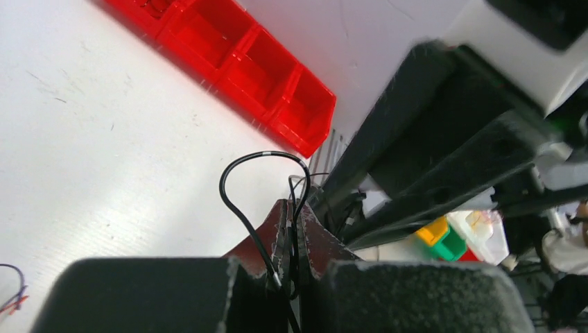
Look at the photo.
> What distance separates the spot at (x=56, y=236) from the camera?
34.6 centimetres
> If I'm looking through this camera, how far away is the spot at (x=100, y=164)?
40.6 centimetres
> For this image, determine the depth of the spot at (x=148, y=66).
50.8 centimetres
